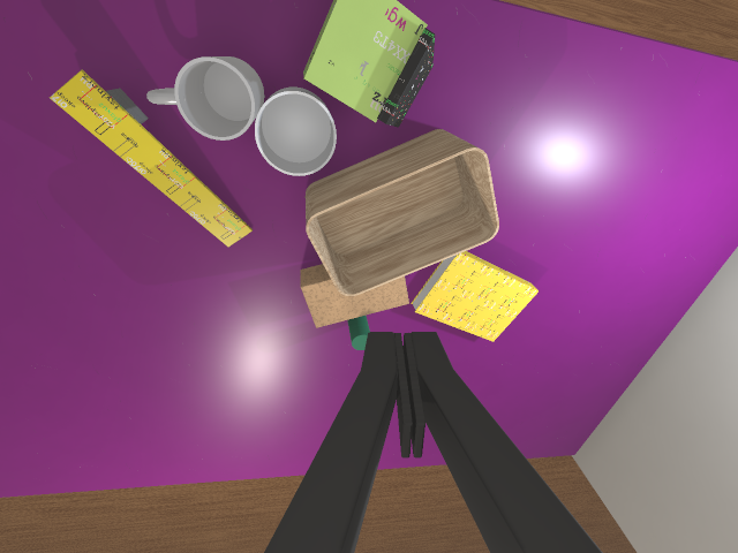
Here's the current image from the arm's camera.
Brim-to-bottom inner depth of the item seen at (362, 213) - 11cm
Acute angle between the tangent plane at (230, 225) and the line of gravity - 79°
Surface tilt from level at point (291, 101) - 0°
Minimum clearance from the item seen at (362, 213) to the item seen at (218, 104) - 10cm
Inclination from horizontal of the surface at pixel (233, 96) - 0°
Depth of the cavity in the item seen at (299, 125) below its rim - 5cm
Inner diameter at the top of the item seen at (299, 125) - 8cm
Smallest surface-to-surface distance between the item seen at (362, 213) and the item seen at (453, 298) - 6cm
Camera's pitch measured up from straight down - 34°
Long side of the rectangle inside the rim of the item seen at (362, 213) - 21cm
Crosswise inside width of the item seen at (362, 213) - 12cm
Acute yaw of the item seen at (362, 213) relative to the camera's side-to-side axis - 21°
